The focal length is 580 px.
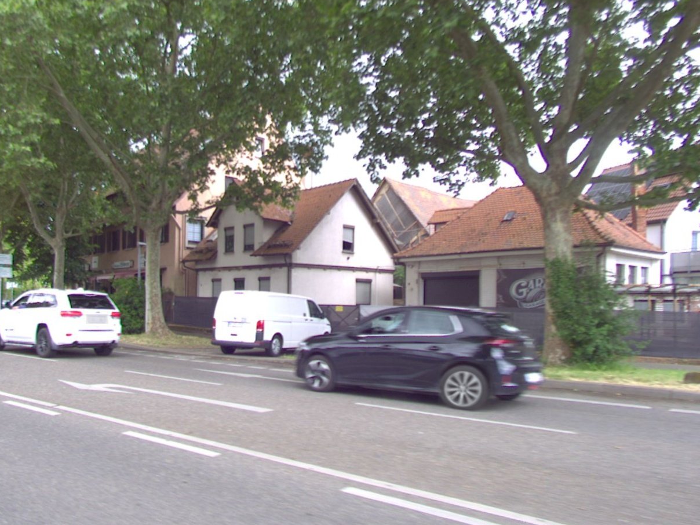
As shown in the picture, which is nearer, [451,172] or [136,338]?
[136,338]

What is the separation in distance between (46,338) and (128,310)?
86.5 inches

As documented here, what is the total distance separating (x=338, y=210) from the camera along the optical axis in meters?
28.5

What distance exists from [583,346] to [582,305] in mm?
6236

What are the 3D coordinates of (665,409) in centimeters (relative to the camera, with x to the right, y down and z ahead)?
(446, 205, 864)

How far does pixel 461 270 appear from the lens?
87.4 ft

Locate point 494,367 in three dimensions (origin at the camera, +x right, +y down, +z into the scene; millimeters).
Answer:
(1911, 1361, 7904)

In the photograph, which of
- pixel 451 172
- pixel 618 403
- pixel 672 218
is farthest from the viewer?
pixel 672 218

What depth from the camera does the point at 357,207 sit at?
29574mm

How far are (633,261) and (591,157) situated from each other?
12.0 metres

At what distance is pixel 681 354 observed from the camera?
1995cm

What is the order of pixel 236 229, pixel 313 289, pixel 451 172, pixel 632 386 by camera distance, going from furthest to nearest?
1. pixel 236 229
2. pixel 313 289
3. pixel 451 172
4. pixel 632 386

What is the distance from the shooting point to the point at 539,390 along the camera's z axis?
7.48 meters

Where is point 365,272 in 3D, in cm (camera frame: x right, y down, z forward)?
(75, 49, 2998)

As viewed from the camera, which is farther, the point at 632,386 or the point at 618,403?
the point at 632,386

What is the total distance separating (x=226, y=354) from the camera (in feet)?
56.8

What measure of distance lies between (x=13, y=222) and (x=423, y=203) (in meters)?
26.1

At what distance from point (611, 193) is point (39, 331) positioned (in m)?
15.2

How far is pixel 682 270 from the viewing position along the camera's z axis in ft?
111

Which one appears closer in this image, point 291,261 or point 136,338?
point 136,338

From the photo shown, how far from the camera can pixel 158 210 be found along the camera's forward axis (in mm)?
21727

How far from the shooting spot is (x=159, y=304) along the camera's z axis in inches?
861

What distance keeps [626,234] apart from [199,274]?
20.6 metres
